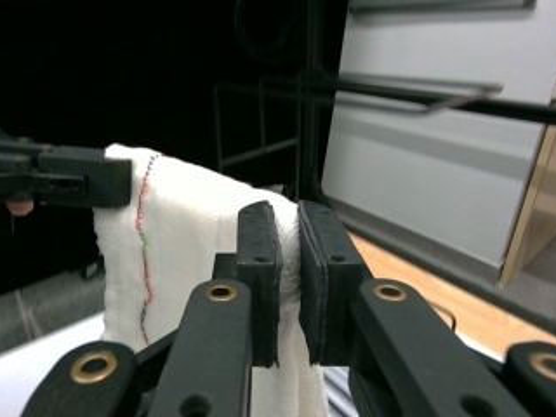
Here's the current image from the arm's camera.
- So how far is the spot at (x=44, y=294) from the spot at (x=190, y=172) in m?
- Approx. 1.59 m
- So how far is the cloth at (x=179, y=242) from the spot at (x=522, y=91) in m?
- Approx. 1.34 m
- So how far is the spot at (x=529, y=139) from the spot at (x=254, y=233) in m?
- Approx. 1.40 m
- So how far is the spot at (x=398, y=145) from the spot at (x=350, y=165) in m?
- Approx. 0.28 m
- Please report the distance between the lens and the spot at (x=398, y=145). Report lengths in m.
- Approx. 1.57 m
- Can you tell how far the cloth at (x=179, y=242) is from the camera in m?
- Approx. 0.16 m
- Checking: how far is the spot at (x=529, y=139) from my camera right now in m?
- Approx. 1.23 m
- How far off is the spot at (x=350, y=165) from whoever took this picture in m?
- Approx. 1.80 m
